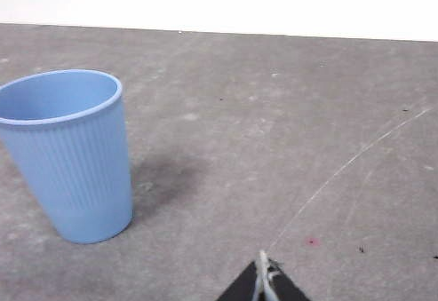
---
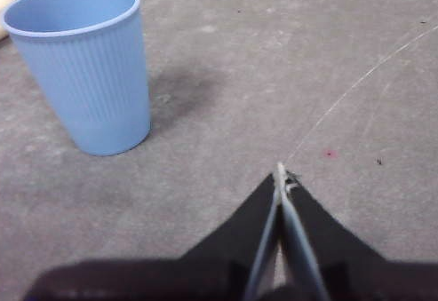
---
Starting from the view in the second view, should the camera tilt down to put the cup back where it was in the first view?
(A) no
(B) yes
A
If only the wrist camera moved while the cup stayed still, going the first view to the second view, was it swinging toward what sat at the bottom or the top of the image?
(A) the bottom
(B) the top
A
